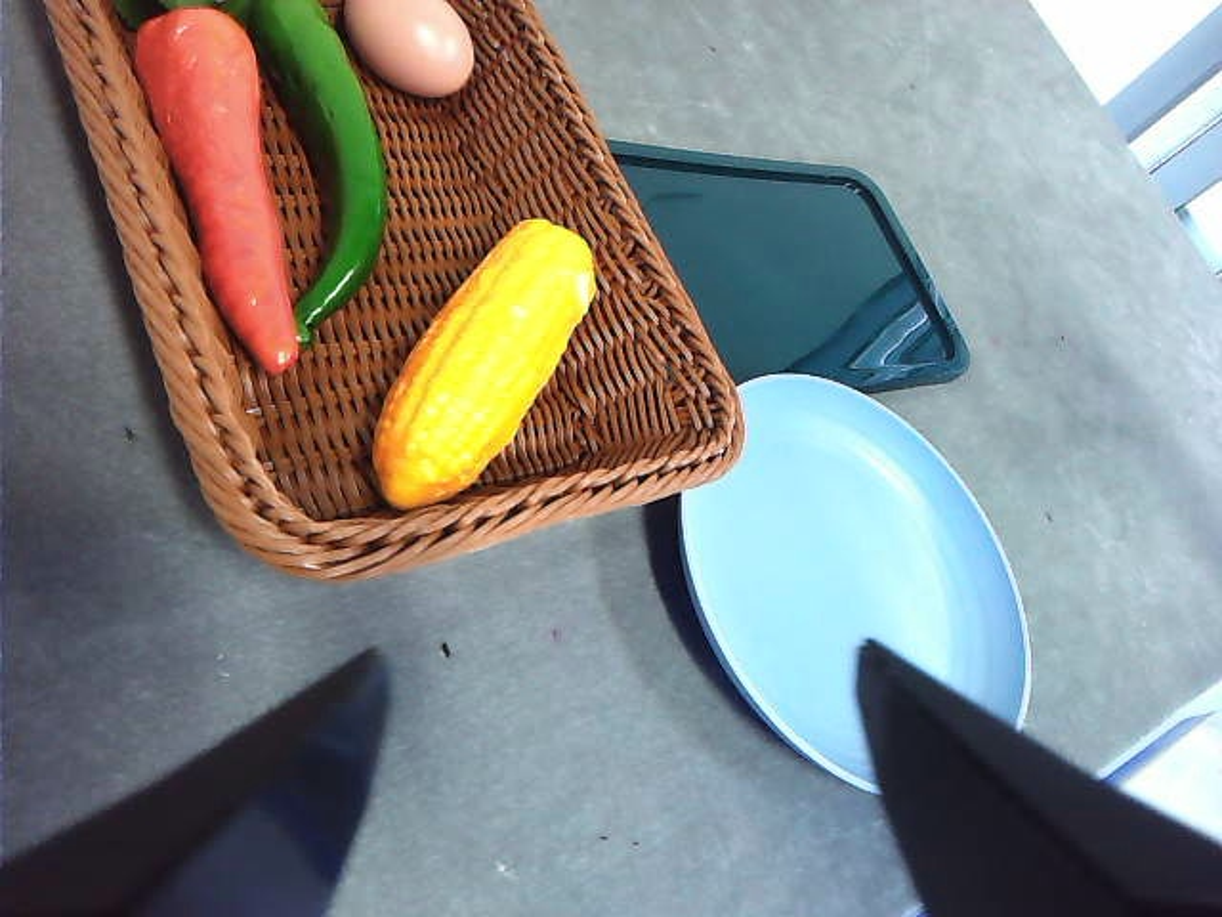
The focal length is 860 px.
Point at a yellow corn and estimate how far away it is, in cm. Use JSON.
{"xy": [484, 362], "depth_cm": 29.9}
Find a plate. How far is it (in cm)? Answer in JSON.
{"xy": [841, 554], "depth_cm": 42.5}
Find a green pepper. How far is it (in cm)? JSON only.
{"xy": [331, 123], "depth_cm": 33.8}
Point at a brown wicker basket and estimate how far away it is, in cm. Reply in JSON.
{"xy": [667, 402], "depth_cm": 35.0}
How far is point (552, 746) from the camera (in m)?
0.31
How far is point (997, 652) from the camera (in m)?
0.42
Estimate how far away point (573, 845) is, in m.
0.30
